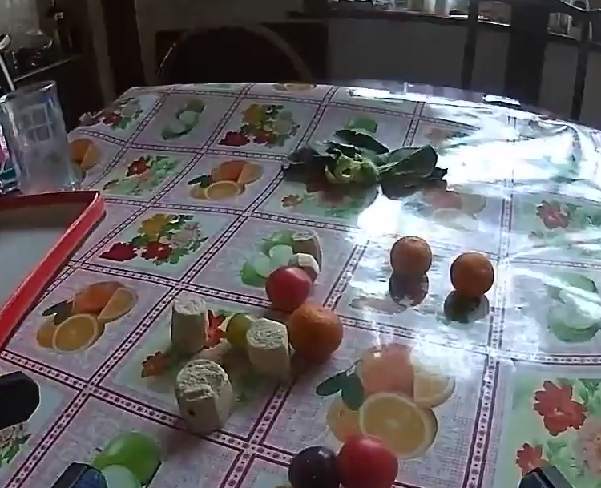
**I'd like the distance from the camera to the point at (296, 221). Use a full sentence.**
From where the picture was taken, the point at (296, 221) is about 479 mm away.

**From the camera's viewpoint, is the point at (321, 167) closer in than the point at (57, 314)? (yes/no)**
No.

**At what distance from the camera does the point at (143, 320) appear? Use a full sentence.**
The camera is separated from the point at (143, 320) by 364 mm.

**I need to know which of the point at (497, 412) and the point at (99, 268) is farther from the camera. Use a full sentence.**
As for the point at (497, 412) and the point at (99, 268), the farther away is the point at (99, 268).

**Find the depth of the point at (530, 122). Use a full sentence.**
The distance between the lens and the point at (530, 122) is 603 mm.

